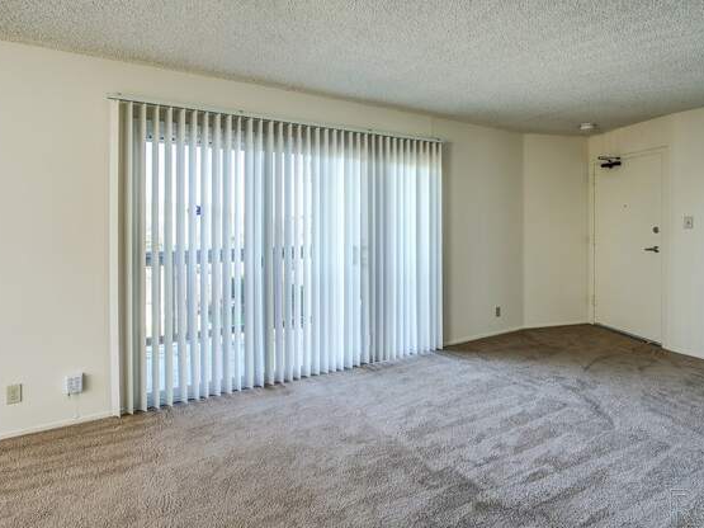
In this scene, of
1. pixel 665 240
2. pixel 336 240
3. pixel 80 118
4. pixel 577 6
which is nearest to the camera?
pixel 577 6

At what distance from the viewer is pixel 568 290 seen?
580cm

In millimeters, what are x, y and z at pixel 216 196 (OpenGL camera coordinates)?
(-996, 500, -3465)

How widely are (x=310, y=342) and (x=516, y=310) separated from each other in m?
2.85

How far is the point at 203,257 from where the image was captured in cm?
344

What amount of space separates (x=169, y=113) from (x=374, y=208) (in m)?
1.84

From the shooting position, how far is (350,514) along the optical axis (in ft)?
6.76

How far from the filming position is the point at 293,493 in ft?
7.36

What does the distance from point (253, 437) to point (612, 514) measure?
76.7 inches

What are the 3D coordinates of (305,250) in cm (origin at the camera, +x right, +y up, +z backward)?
(-39, 11, -388)

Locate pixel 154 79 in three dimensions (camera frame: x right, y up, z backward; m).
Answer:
(-1.38, 1.29, -3.31)

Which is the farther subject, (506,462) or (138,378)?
(138,378)

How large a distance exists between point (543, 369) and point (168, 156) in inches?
138

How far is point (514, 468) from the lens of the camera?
2395mm

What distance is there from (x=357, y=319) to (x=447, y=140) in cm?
213

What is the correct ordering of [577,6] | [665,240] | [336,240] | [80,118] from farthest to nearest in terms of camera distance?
1. [665,240]
2. [336,240]
3. [80,118]
4. [577,6]

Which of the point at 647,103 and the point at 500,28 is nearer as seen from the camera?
the point at 500,28

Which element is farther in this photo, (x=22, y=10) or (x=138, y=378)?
(x=138, y=378)

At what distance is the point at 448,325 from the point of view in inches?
195

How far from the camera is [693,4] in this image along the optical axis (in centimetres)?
229

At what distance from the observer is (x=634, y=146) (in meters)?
5.05

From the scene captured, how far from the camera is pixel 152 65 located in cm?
328

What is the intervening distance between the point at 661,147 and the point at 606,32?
276 cm
